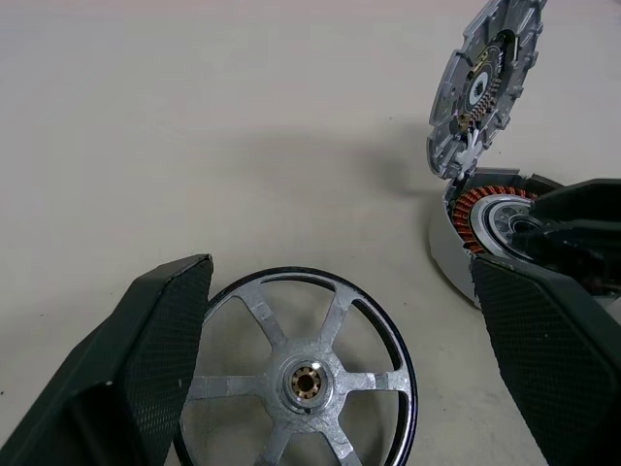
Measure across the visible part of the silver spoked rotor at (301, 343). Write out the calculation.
Physical span ≈ 5.7 cm
Edges: (301, 268), (301, 433)
Span in the image = 433 - 268 = 165 px
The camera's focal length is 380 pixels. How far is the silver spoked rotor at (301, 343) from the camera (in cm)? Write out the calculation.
Distance = focal length · physical span / span in the image = 380 · 5.7 / 165 = 13.1 cm
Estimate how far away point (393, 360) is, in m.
0.14
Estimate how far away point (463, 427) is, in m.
0.14
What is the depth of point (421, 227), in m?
0.22
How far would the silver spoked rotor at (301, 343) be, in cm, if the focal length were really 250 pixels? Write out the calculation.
Distance = focal length · physical span / span in the image = 250 · 5.7 / 165 = 8.6 cm
